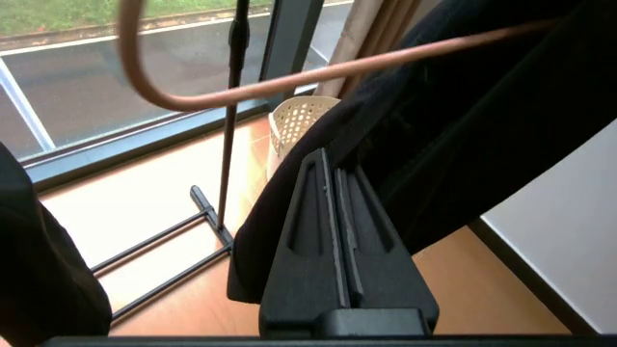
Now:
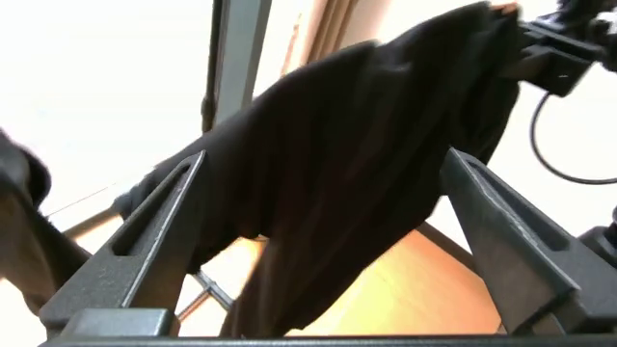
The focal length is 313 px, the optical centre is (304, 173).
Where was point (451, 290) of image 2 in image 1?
[502, 308]
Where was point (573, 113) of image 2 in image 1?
out of view
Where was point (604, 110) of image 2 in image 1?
out of view
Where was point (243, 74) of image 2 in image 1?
[300, 22]
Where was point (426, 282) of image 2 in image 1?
[473, 293]
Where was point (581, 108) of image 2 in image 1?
out of view
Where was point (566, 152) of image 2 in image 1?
out of view
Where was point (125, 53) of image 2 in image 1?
out of view
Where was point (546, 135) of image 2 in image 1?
out of view
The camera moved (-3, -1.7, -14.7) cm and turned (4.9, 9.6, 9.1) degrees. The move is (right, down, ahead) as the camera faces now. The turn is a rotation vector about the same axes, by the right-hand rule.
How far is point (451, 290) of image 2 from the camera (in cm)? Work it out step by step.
In image 1: (502, 308)
Lens distortion: small
Without the rotation = (502, 308) rotated by (-4.9, -9.6, -9.1) degrees = (460, 299)
Shift in x = 460 - 451 = 9 px, too small to triangulate
Estimated depth: about 145.9 cm
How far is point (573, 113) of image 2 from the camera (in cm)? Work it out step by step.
In image 1: out of view, so can't triangulate
Estimated depth: about 110.4 cm
